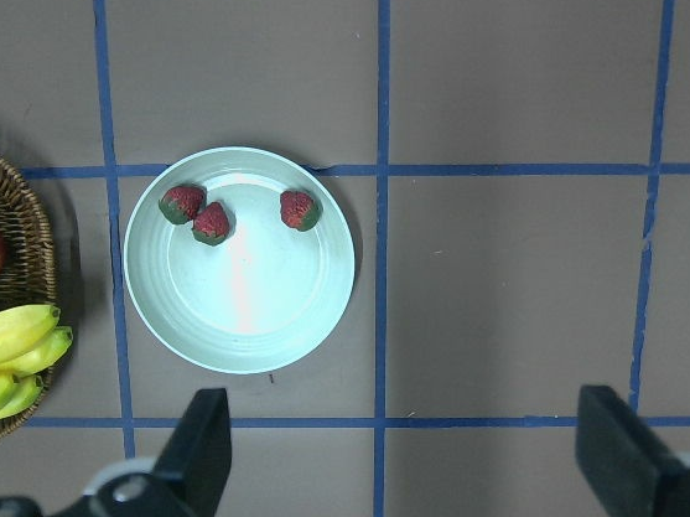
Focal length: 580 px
- I want to know how far the plate at pixel 245,321 is from the camera.
[A] 81.6 cm
[B] 34.5 cm
[C] 125.4 cm
[D] 53.1 cm
- D
- what is distance of pixel 309,118 to the camera
[A] 91.1 cm
[B] 50.3 cm
- B
- Is the gap between the camera and pixel 86,322 smaller than 32 cm?
[A] Yes
[B] No
- B
- I'm wondering how far the plate at pixel 245,321 is from pixel 65,344.
[A] 4.5 cm
[B] 14.8 cm
[C] 8.2 cm
[D] 2.5 cm
- B
